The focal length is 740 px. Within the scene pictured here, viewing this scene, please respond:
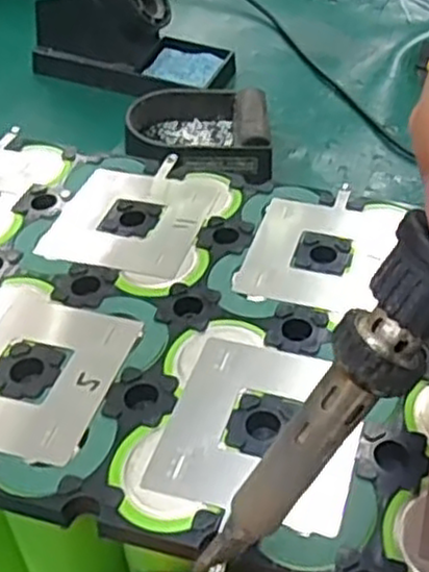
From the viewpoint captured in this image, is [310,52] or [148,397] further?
[310,52]

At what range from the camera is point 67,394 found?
0.21 metres

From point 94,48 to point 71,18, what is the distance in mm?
28

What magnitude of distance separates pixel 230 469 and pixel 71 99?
17.99 inches

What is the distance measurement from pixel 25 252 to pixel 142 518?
106 mm

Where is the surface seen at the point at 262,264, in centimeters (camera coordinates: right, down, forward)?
(1.6, -0.7, 24.5)

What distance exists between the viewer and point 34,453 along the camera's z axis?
0.20 meters

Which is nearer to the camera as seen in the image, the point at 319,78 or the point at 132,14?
the point at 132,14

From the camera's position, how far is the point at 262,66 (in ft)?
2.06

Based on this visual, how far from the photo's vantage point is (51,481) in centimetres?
19.5

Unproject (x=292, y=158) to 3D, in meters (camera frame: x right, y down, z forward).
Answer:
(0.057, -0.093, 0.536)

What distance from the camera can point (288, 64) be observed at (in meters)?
0.63

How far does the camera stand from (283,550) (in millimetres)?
178

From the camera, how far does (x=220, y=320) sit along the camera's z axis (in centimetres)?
22.9

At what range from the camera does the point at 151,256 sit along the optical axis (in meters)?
0.25

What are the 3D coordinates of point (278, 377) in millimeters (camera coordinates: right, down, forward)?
(18, 25, 212)

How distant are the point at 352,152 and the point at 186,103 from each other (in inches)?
5.11

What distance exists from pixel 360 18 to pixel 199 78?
0.729 ft

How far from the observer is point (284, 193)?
27.0cm

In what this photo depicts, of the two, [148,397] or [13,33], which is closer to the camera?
[148,397]

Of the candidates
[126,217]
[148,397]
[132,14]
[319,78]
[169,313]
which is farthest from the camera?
[319,78]

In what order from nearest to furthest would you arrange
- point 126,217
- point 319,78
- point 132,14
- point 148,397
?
point 148,397
point 126,217
point 132,14
point 319,78

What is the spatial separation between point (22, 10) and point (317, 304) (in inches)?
21.93
